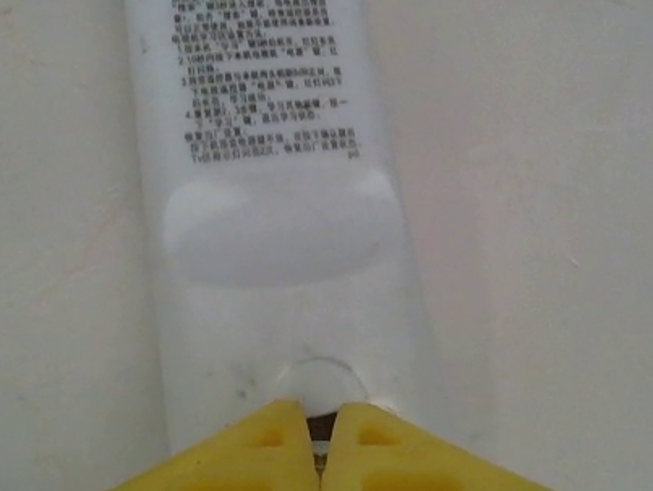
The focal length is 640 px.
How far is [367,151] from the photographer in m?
0.120

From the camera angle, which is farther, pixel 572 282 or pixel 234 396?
pixel 572 282

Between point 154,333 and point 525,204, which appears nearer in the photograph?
point 154,333

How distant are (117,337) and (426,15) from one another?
0.328 ft

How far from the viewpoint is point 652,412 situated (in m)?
0.138

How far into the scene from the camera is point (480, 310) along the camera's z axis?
13.5 centimetres

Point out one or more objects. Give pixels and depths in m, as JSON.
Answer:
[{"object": "remote control", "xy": [258, 138], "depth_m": 0.114}]

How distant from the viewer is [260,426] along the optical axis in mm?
85

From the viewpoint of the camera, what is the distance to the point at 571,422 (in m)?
0.133

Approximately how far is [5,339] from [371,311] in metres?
0.066

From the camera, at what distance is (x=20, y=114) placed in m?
0.124

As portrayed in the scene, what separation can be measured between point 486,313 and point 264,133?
0.196 feet

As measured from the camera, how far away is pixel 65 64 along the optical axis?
0.128 metres

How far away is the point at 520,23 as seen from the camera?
0.154 meters

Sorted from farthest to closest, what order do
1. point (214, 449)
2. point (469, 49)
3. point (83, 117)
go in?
1. point (469, 49)
2. point (83, 117)
3. point (214, 449)

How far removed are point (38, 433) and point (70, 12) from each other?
8.5 centimetres

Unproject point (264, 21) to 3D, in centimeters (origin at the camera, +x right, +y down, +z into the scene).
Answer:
(-1.2, -4.3, 12.0)

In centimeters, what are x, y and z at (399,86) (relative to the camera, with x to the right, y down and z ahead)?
(1.6, -3.6, 14.3)
